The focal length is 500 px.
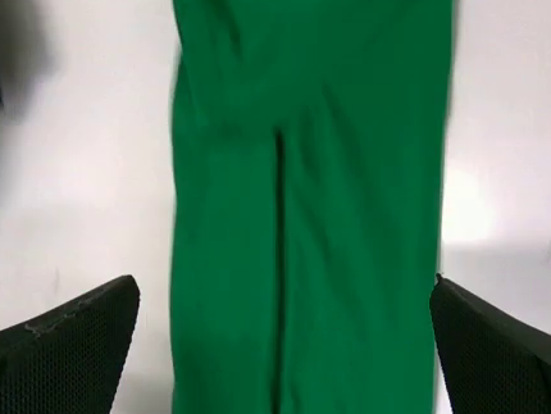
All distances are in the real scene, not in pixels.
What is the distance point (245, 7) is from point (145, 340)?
28.4 centimetres

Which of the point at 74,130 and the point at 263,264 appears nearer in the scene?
the point at 263,264

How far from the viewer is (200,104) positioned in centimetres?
40.7

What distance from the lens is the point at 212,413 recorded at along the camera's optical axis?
15.65 inches

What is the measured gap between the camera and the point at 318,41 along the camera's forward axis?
35.7 cm

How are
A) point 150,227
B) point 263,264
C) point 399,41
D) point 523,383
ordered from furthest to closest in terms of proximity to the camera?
point 150,227 > point 263,264 > point 399,41 > point 523,383

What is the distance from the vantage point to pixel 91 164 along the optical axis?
1.549 ft

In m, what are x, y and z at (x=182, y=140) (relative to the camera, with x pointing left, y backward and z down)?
(0.075, -0.414, -0.054)

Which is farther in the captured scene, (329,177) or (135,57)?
(135,57)

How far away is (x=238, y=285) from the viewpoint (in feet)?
1.26

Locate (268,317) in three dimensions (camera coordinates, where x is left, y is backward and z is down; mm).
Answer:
(5, -371, 82)

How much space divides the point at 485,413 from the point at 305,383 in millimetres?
271

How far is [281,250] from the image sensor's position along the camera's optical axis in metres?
0.37

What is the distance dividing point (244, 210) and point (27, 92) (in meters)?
0.29

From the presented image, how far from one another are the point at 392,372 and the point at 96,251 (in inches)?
11.28

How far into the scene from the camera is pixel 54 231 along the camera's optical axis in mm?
495

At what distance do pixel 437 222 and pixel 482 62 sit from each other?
0.10 m

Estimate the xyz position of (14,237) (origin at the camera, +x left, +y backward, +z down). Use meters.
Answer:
(0.266, -0.524, 0.032)

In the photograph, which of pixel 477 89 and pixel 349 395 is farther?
pixel 349 395

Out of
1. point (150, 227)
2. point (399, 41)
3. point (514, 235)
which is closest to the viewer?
point (514, 235)

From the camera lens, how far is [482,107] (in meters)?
0.31

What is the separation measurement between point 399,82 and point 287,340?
197mm

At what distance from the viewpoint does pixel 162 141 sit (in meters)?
0.43
